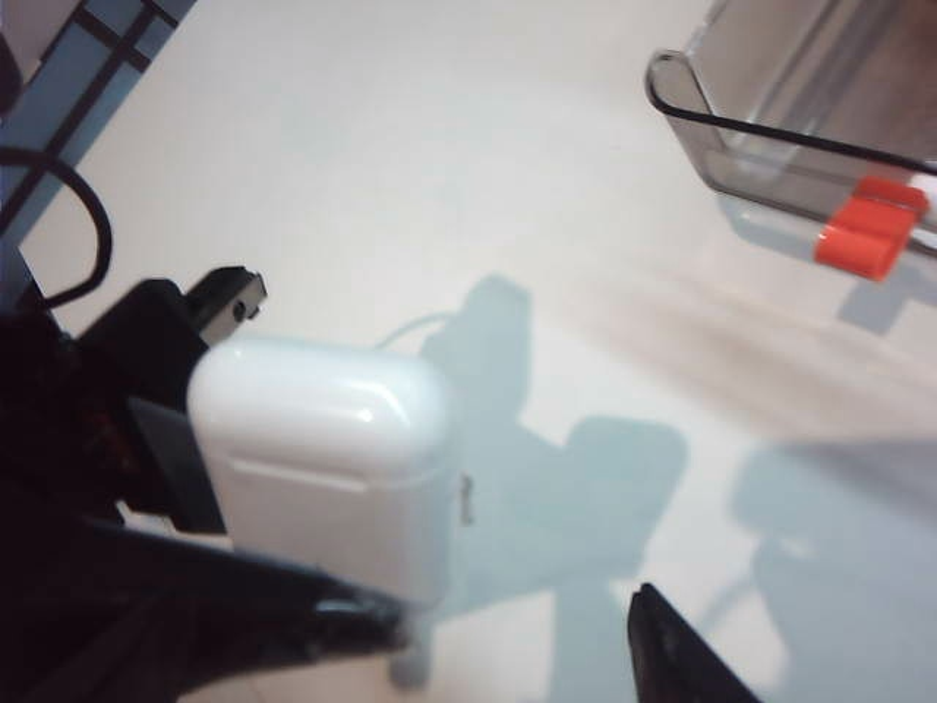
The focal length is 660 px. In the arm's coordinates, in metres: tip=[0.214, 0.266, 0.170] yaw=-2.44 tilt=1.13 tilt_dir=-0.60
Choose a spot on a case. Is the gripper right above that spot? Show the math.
Case: at (330, 432)
Where the gripper would land: (680, 676)
Offset right in the image ≈ -0.005 m
Offset up in the image ≈ 0.022 m
Image right, in the arm's axes = (cos(yaw), sin(yaw)) = (cos(-2.44), sin(-2.44)) = (-0.764, -0.645)
Image up, in the arm's axes = (-sin(yaw), cos(yaw)) = (0.645, -0.764)
Move = offset right × image right + offset up × image up = -0.005 × (-0.764, -0.645) + 0.022 × (0.645, -0.764) = (0.018, -0.014) m
New position = tip + move = (0.214, 0.266) + (0.018, -0.014) = (0.232, 0.252) m
Length of the move = √(0.018² + (-0.014)²) = 0.023 m
Lined up (within 0.02 m)? 0.023 ≥ 0.02, so no
